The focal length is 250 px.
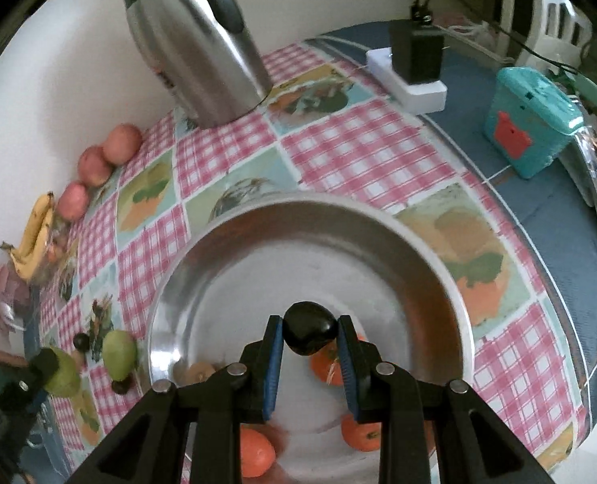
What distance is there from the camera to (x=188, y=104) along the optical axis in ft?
0.85

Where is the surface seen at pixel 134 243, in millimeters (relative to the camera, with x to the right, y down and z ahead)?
(-202, -2, 258)

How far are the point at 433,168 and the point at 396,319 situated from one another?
13.4 centimetres

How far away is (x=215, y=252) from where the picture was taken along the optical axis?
192mm

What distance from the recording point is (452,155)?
0.613 ft

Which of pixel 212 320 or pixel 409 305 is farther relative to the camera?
pixel 212 320

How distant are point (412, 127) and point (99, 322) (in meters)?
0.44

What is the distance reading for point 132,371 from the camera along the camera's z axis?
0.20 meters

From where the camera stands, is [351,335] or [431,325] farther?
[431,325]

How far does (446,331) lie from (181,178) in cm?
30.2

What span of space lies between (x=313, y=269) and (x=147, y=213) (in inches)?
8.83

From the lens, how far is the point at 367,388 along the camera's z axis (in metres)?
0.07

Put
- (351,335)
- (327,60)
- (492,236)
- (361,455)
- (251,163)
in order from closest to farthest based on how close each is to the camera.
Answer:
(351,335) < (361,455) < (492,236) < (251,163) < (327,60)

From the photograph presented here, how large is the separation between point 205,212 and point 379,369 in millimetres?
217

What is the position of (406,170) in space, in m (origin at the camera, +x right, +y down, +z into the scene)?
(0.092, -0.063, 0.194)

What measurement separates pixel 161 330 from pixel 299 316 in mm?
135

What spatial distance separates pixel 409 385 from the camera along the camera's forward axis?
0.06 m

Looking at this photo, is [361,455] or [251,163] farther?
[251,163]

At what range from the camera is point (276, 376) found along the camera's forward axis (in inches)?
3.23

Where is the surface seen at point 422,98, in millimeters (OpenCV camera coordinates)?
(122, -148, 197)

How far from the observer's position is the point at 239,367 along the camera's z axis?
0.07 meters

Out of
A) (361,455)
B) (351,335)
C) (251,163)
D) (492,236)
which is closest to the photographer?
(351,335)

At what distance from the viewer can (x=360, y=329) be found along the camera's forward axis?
0.16 metres
